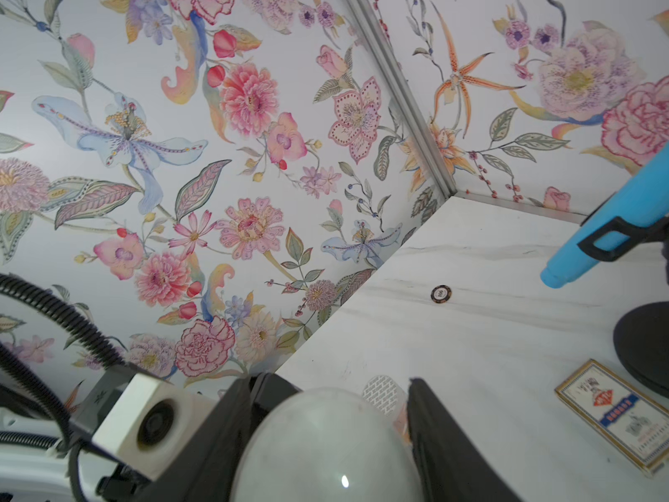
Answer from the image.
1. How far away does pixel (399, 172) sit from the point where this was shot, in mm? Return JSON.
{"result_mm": 760}
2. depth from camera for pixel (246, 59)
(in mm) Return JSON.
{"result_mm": 554}
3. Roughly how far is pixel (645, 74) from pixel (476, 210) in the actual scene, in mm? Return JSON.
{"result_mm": 360}
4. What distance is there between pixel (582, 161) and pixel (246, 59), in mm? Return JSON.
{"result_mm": 630}
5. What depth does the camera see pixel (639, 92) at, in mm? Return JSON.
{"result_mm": 341}
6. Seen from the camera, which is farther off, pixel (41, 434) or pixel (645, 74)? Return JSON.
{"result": "pixel (645, 74)"}
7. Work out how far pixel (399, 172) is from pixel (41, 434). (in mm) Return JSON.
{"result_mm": 759}
